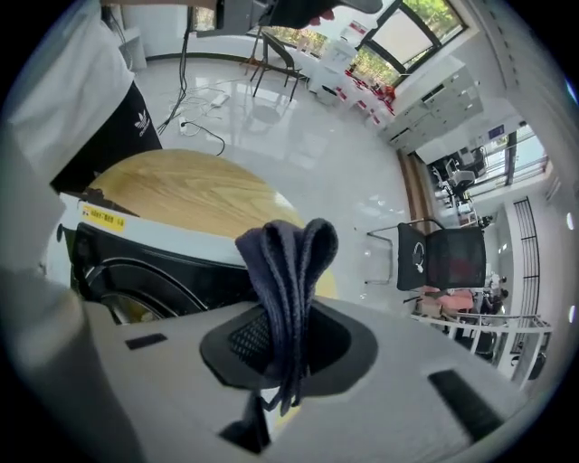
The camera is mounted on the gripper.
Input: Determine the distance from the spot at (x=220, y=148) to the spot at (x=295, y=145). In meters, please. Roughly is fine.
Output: I get 0.68 meters.
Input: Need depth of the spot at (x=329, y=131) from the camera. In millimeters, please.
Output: 1399 millimeters from the camera.
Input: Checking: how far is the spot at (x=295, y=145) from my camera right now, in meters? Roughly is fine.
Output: Looks like 1.18 meters.
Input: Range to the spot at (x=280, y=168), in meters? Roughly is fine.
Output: About 1.08 meters.
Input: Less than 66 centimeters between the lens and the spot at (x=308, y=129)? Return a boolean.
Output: False
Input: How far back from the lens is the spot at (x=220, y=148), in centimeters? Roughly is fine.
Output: Depth: 92 centimeters.
